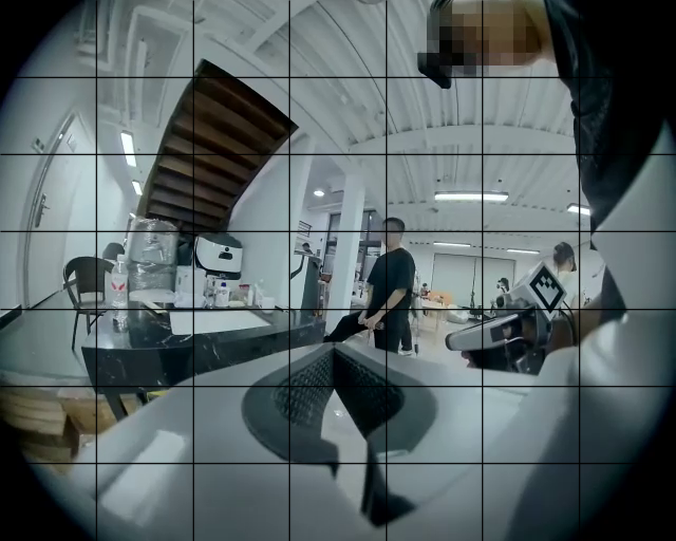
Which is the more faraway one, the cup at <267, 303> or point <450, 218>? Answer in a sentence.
That would be point <450, 218>.

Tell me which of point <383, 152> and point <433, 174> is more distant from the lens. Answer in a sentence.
My answer is point <433, 174>.

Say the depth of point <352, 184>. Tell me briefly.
Somewhere near 2.22 metres.

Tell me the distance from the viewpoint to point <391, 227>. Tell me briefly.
Depth: 1.30 metres.

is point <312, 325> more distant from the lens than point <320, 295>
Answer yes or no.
no

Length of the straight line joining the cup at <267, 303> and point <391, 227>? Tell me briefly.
approx 1.11 metres

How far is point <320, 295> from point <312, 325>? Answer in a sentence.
That's roughly 1.56 metres.

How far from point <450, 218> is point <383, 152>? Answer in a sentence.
They're about 2.98 metres apart.

